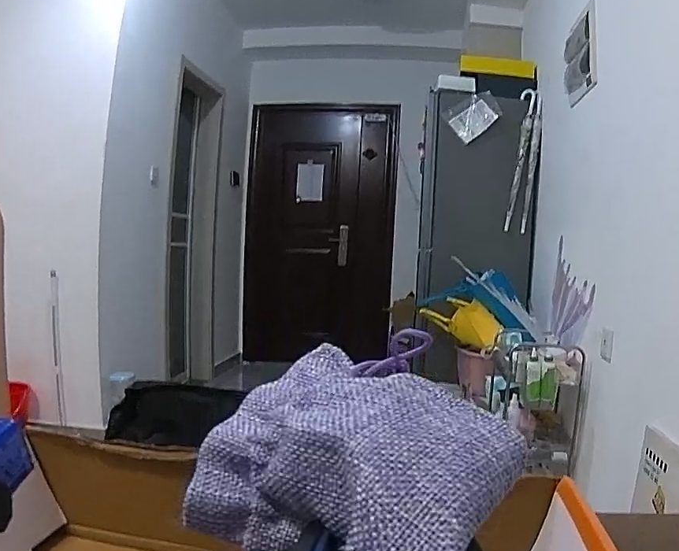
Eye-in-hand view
- Answer this for the image: the purple woven pouch at (379,500) closer to the camera than the point at (120,104)?
[1] No [2] Yes
- 2
- Depth of the point at (222,105) from the viewer?
[1] 4.0 metres [2] 1.9 metres
- 1
- Need depth of the point at (662,388) from the camera.
[1] 3.9 metres [2] 1.2 metres [3] 2.6 metres [4] 1.7 metres
- 2
